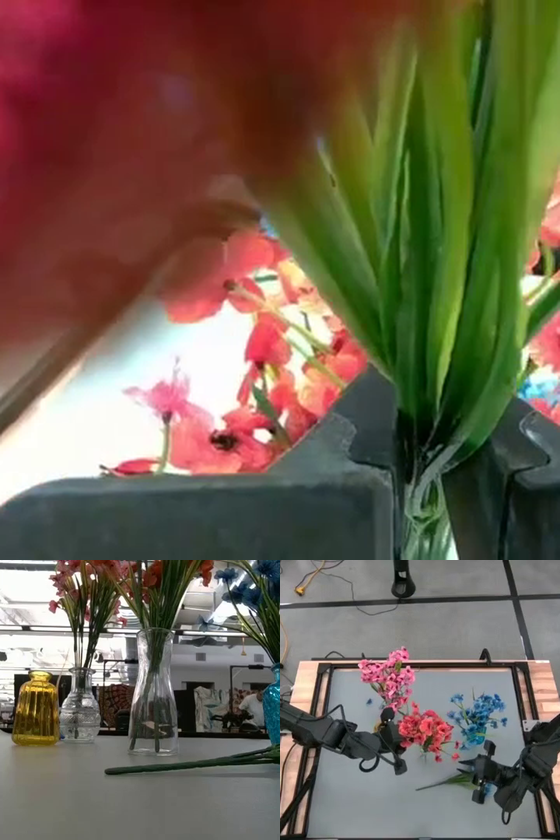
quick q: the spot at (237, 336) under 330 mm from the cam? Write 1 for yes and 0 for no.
0
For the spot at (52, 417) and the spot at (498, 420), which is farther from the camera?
The spot at (52, 417)
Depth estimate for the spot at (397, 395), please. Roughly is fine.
About 77 mm
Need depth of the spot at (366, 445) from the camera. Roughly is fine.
About 63 mm
